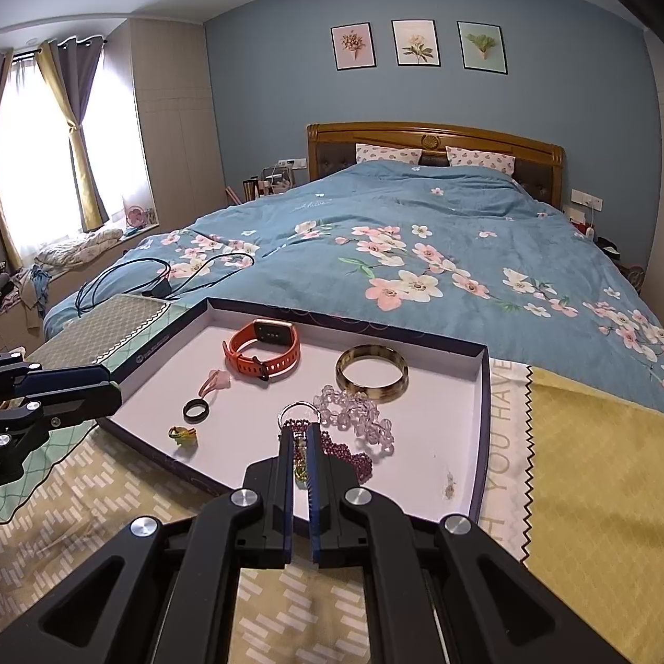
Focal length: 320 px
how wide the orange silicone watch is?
Just about 2.7 inches.
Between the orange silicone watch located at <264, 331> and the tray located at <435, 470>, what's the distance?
The distance is about 7.9 inches.
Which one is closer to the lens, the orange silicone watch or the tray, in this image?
The tray, by the look of it.
